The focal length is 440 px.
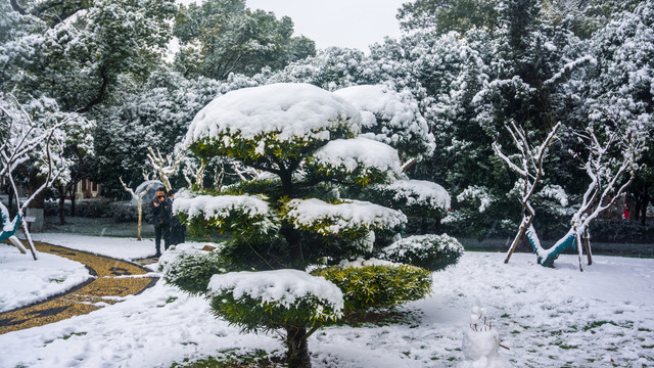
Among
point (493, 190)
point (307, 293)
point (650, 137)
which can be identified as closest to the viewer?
point (307, 293)

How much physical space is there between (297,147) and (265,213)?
70cm

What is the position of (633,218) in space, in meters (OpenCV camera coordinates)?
(17.39, 1.95, 25.11)

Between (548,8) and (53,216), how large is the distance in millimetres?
28311

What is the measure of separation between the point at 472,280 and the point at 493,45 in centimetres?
952

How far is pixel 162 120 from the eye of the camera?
19.2 meters

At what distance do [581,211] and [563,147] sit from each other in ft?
17.4

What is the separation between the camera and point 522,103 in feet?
46.3

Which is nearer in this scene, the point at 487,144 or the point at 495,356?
the point at 495,356

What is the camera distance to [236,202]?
3.87 metres

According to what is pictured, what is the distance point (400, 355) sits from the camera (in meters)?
5.21

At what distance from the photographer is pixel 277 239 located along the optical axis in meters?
4.53

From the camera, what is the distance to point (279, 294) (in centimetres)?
348

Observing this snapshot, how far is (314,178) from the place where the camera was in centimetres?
475

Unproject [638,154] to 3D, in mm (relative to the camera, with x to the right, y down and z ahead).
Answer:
(7274, -681, 10328)

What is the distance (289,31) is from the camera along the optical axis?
3284 centimetres

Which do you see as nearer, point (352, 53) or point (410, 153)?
point (410, 153)

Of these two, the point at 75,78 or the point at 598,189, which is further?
the point at 75,78

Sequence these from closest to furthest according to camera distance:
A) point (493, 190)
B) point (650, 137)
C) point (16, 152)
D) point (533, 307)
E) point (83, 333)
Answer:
1. point (83, 333)
2. point (533, 307)
3. point (16, 152)
4. point (650, 137)
5. point (493, 190)

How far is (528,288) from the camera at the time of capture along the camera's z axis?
8.32 metres

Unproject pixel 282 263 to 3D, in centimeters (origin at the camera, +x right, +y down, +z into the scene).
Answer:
(-49, 87, 483)

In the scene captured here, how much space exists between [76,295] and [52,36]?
10609mm

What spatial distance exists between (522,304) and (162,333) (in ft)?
18.8
